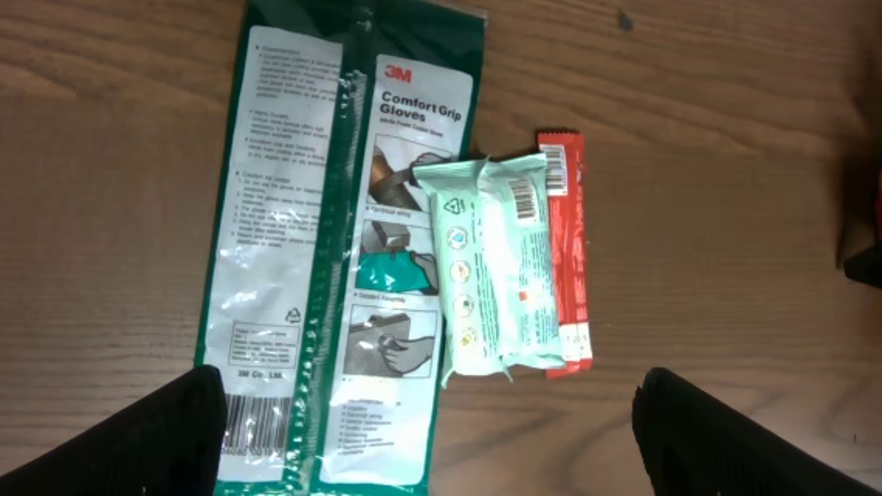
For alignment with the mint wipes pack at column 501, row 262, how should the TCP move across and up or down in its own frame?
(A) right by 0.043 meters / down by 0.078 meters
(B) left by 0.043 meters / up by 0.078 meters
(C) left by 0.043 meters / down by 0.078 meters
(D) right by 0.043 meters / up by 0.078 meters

A

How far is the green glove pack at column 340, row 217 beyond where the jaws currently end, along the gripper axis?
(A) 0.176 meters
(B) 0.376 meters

A

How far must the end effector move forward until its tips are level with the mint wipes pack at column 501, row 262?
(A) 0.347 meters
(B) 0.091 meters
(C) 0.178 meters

C

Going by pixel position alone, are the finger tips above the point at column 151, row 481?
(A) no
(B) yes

B

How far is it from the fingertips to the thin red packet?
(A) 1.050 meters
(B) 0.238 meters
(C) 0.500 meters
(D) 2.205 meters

B

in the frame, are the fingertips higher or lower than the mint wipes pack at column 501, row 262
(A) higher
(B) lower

B

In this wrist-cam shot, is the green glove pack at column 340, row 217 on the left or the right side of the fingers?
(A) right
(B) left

B

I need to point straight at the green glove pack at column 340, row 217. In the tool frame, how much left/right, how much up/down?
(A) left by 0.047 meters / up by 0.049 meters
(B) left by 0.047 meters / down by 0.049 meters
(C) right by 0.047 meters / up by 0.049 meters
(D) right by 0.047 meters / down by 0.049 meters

B

